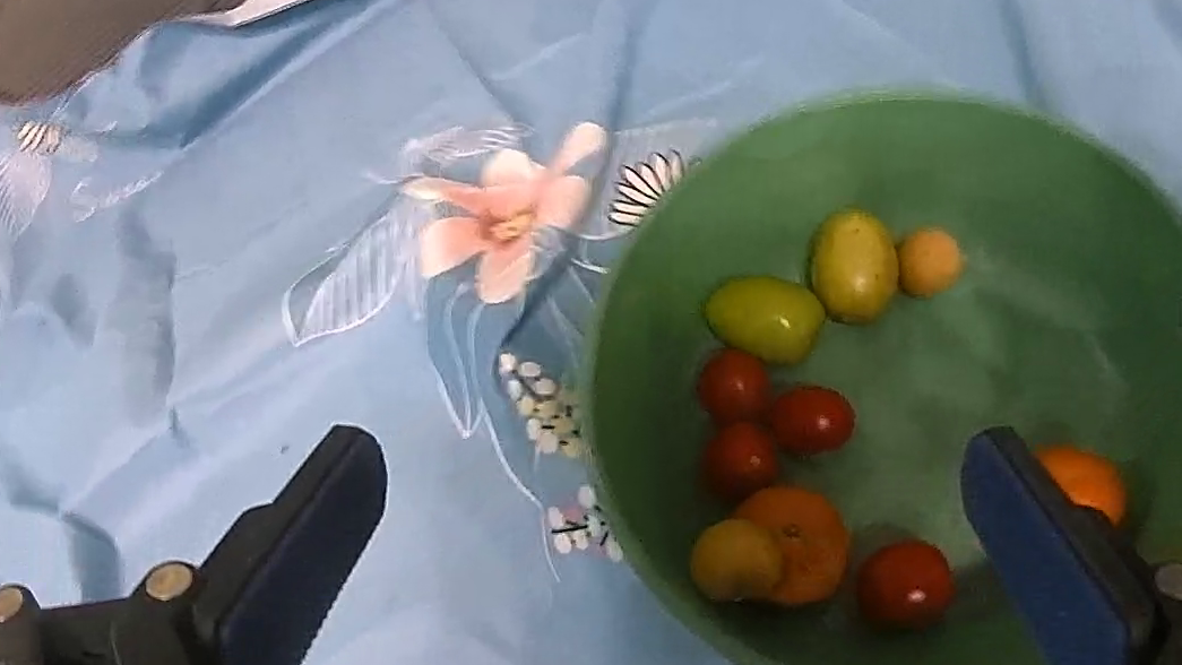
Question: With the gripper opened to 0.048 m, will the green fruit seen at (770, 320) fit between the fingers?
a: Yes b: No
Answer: a

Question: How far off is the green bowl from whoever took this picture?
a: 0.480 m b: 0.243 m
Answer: b

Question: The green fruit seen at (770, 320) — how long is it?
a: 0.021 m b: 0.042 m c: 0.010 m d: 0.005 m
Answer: b

